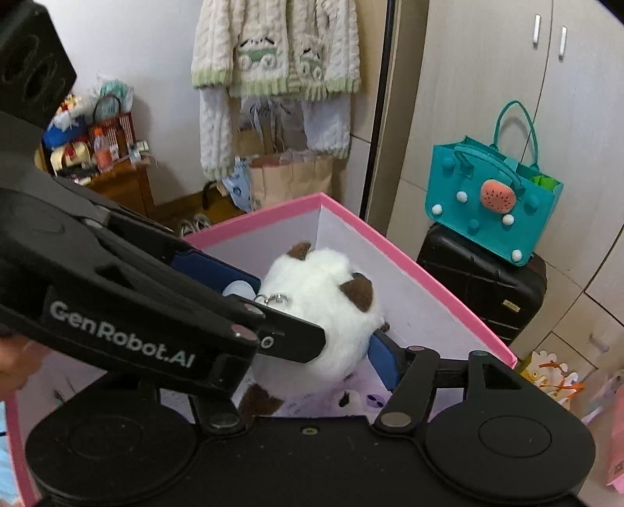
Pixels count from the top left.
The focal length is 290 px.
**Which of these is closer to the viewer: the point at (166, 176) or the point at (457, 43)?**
the point at (457, 43)

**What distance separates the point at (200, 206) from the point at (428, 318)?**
around 1608 millimeters

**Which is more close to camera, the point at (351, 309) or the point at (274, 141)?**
the point at (351, 309)

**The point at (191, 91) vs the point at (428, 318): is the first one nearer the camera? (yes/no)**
no

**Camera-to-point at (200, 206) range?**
around 1577 millimeters

